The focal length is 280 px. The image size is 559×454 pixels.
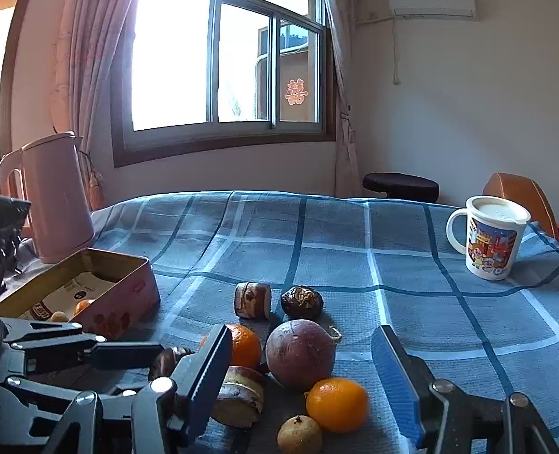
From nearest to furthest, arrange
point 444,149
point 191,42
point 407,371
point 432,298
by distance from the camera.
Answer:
point 407,371 < point 432,298 < point 191,42 < point 444,149

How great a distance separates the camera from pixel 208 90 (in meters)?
1.45

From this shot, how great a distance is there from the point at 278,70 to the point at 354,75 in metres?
0.93

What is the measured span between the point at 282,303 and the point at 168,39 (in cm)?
156.0

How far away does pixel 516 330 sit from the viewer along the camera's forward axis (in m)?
0.20

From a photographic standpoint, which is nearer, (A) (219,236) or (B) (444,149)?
(A) (219,236)

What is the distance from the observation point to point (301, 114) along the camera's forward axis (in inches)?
86.72

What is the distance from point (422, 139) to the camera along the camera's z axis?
2.12m

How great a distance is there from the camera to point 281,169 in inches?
76.81

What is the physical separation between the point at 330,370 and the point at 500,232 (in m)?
0.28

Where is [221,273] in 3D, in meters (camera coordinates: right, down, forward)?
(-0.072, 0.057, 0.336)

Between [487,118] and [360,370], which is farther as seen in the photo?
[487,118]

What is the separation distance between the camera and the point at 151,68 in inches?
45.88

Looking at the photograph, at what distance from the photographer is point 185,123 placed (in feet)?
4.57

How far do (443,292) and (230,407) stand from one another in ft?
0.89

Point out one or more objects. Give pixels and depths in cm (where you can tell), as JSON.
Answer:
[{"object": "pink kettle", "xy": [52, 197]}, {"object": "tin", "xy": [115, 302], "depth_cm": 22.6}, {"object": "printed white mug", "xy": [491, 239], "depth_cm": 27.9}, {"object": "table", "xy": [500, 353], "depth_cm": 17.6}, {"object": "orange", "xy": [336, 403], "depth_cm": 13.4}, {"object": "purple fruit", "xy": [298, 353], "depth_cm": 16.1}]

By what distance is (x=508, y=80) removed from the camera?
1.44m

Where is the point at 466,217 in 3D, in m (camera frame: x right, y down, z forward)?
(0.281, -0.022, 0.353)
